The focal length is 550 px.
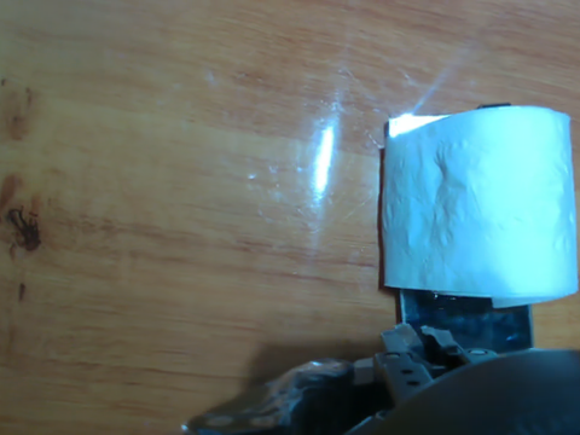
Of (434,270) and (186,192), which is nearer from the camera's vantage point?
(434,270)

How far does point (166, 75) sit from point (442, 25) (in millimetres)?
215

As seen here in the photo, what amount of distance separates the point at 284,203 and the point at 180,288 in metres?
0.100

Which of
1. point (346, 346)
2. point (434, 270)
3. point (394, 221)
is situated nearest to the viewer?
point (434, 270)

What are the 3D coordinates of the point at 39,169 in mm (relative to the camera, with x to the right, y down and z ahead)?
(-186, -36, 421)

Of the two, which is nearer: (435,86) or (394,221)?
(394,221)

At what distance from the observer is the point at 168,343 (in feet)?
1.360

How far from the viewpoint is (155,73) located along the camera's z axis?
0.422 m

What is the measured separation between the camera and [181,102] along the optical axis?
16.57 inches

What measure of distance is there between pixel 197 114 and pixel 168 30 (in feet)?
0.220

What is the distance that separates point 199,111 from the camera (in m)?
0.420

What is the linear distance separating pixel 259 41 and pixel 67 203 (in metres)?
0.189

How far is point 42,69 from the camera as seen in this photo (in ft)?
1.391

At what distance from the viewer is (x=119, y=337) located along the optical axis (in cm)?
41.6

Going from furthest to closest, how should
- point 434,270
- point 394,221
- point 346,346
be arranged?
point 346,346 → point 394,221 → point 434,270

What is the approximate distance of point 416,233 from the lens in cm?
34.8

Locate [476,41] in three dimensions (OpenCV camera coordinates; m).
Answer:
(0.144, -0.136, 0.417)

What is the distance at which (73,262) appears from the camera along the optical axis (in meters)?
0.419

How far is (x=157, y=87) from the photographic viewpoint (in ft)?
1.383

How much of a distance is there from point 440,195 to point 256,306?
0.165 metres

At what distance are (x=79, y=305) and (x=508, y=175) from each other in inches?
12.38

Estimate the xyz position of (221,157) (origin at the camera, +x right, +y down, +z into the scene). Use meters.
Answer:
(-0.052, -0.045, 0.419)

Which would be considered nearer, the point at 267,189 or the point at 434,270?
the point at 434,270
